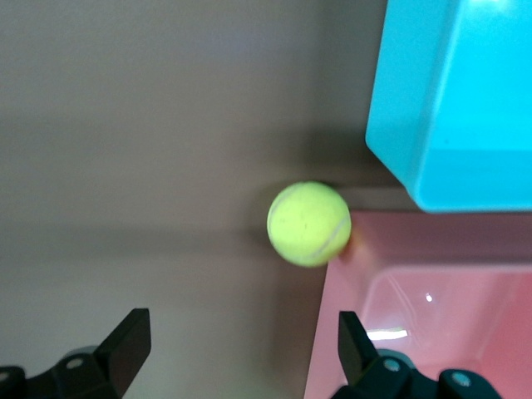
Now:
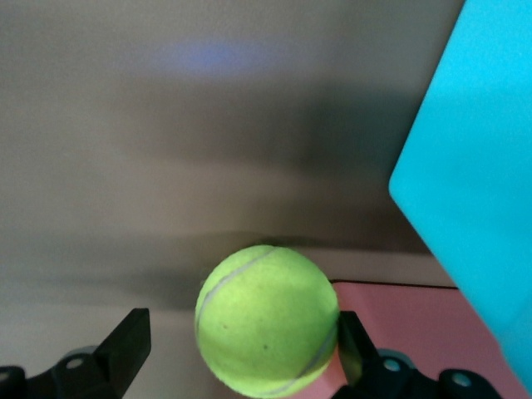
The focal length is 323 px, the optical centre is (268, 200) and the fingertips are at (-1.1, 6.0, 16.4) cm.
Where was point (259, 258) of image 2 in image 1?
[297, 187]
